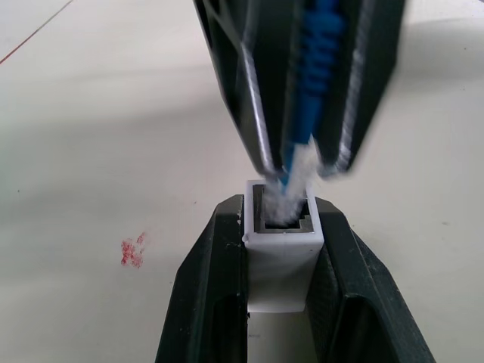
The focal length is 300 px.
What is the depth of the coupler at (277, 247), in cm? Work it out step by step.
True size ≈ 1.8 cm
Opposite edges: (245, 246), (320, 249)
Size in pixels = √((320 - 245)² + (249 - 246)²) = 75 px
Depth = focal length · true size / size in pixels = 300 · 1.8 / 75 = 7.2 cm
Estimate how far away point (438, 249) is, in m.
0.100
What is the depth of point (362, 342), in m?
0.061
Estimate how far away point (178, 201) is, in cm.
12.0
